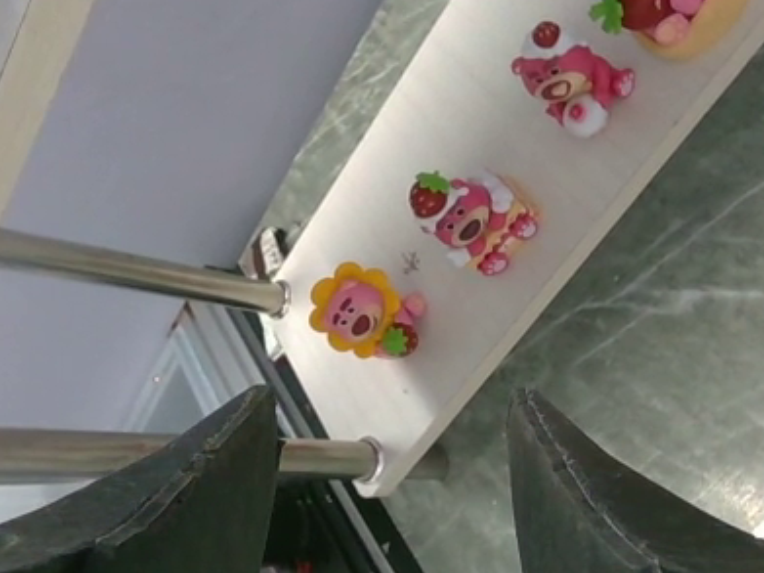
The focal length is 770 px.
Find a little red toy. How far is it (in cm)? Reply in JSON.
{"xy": [579, 85], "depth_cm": 38.4}
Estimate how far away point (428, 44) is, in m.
0.517
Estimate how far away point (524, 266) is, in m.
0.434
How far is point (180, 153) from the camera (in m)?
0.692
